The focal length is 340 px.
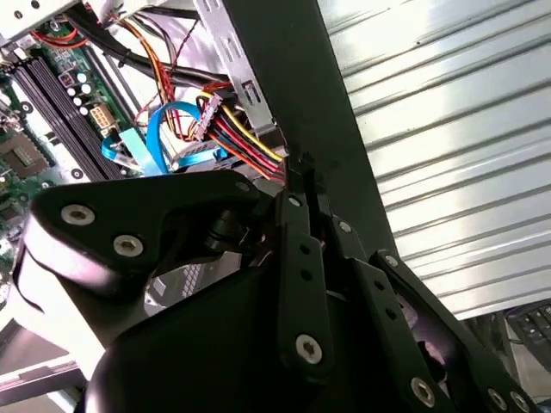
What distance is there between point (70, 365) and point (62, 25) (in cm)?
28.3

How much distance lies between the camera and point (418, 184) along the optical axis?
0.38 meters

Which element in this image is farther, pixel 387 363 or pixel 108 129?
pixel 108 129

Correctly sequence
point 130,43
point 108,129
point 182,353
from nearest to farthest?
1. point 182,353
2. point 130,43
3. point 108,129

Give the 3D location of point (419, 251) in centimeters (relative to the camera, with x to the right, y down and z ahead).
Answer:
(18.2, 5.9, 42.6)

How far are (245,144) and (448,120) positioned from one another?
26.3 centimetres

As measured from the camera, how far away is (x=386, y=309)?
0.09 m

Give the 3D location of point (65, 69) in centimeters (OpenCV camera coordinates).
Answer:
(-18.8, -12.2, 30.3)

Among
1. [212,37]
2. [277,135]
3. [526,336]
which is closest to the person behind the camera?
[212,37]

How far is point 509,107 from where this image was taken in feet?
1.10

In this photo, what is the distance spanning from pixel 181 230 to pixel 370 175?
0.380 feet

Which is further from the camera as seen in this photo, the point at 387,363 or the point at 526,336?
the point at 526,336

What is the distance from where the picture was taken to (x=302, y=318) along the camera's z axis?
71 mm

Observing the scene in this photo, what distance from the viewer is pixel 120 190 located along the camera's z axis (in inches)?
3.38

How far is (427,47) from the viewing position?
0.31m

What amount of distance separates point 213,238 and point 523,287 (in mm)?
500

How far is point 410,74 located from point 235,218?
28.5cm

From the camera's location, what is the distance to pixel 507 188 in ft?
1.25

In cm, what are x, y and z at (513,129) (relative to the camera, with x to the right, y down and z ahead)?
(24.7, -7.8, 34.7)

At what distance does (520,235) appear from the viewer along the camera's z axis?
410mm

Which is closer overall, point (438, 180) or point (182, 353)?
point (182, 353)

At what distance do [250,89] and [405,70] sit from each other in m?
0.22

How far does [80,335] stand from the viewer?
68mm
